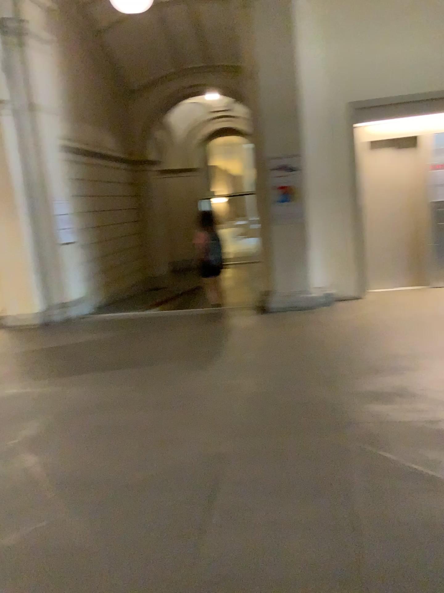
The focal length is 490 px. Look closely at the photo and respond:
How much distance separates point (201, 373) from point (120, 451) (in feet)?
4.99

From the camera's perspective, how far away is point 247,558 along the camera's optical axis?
217cm

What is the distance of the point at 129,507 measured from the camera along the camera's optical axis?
8.60 ft

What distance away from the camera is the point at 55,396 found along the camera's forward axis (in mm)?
4418

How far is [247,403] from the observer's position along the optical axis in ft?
12.5

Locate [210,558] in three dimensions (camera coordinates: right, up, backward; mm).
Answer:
(-47, -1192, -2191)

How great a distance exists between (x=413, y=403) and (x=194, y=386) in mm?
1795

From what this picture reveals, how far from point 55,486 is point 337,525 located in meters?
1.63

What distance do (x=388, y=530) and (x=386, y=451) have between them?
0.70 meters

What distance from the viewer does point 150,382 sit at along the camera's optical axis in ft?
14.9

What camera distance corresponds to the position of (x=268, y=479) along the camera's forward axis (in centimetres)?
275

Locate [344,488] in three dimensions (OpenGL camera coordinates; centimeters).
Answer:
(65, -104, -259)

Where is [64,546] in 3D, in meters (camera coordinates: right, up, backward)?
(-0.75, -1.23, -2.36)

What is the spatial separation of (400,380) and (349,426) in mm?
935

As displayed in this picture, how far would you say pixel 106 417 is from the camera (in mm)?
3824

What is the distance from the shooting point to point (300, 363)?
4.58m

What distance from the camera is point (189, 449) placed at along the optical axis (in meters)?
3.18
